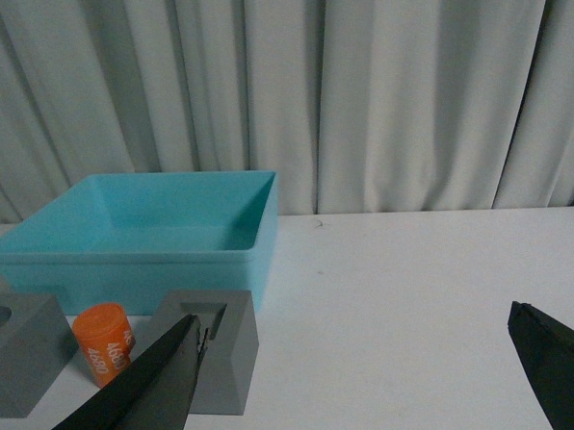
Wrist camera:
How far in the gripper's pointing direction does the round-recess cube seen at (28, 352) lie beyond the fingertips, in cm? roughly 18.4 centimeters
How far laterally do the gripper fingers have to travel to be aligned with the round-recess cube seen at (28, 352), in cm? left by 28.1 centimeters
